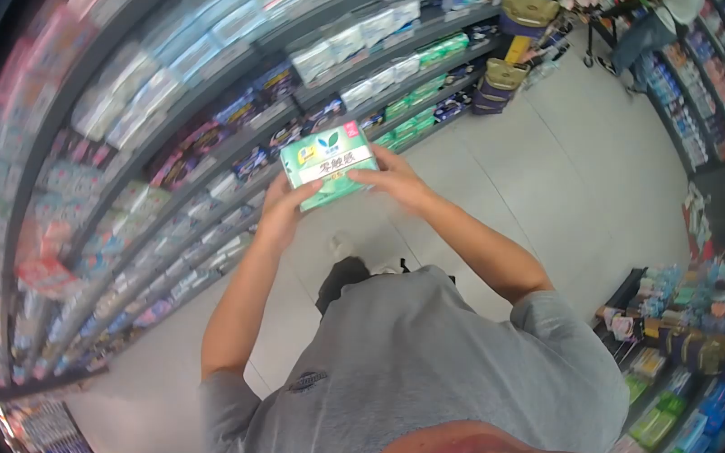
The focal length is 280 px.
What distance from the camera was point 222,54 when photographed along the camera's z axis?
384 mm

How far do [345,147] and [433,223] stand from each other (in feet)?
0.573

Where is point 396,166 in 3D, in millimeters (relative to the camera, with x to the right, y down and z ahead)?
(51, -92, 416)

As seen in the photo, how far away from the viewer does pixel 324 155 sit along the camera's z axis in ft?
1.305

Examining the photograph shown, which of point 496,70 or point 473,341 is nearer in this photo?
point 473,341

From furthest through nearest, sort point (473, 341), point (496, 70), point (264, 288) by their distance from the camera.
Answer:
1. point (496, 70)
2. point (264, 288)
3. point (473, 341)

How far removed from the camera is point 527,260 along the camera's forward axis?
13.72 inches

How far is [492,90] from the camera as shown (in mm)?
1083

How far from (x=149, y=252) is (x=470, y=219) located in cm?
107.8

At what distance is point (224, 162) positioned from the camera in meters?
0.691

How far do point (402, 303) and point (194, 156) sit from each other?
2.167 ft

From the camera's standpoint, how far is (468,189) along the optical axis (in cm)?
147.5

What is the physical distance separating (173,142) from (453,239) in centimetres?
68.6

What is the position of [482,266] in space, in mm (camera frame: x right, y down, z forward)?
(179, 60, 388)

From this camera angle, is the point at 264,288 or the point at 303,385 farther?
the point at 264,288

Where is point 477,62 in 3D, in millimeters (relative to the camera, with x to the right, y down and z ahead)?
(507, -723, 1004)

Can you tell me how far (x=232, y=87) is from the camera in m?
0.536

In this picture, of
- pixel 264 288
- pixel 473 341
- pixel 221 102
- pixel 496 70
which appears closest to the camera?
pixel 473 341

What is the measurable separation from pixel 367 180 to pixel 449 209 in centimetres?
12.6

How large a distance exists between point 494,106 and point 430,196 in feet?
3.782

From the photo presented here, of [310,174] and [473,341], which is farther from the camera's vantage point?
[310,174]

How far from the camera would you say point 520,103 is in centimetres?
124.7

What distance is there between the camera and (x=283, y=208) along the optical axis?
380 millimetres
